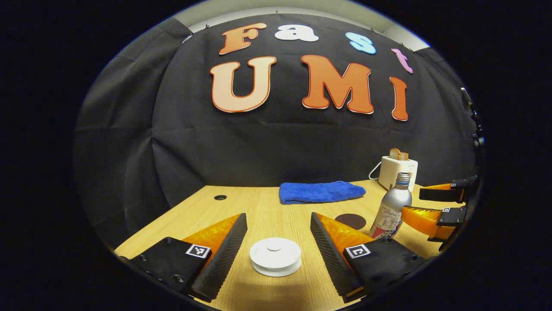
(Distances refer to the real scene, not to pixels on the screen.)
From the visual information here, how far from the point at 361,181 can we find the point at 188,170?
90.6cm

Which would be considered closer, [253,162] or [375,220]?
[375,220]

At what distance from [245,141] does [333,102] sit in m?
0.426

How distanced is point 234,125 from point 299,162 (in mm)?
341

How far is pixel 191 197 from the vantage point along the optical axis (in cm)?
49.3

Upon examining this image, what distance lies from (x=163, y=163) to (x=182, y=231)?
459mm

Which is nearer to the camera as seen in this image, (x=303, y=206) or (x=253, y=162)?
(x=303, y=206)

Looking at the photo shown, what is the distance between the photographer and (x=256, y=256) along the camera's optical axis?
0.548 feet

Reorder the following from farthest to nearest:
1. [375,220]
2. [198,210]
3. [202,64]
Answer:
[202,64], [198,210], [375,220]

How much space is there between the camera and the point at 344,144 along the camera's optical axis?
1.881 feet

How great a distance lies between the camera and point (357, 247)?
6.4 centimetres

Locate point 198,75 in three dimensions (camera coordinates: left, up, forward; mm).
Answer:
(389, 466, 478)

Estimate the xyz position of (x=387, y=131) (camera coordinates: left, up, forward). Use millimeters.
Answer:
(-563, 157, 516)

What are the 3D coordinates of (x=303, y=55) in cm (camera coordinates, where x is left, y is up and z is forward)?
(-12.6, 54.2, 45.9)

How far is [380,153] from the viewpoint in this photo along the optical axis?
1.860 feet

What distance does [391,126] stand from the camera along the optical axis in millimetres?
504

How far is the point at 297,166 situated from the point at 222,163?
1.131ft

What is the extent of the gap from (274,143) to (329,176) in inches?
12.61

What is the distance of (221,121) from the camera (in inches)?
21.61

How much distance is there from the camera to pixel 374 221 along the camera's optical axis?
7.44 inches

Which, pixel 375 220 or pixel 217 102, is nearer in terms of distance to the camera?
pixel 375 220

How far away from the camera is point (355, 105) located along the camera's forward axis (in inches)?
19.66

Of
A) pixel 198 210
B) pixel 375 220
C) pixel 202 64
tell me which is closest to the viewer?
pixel 375 220
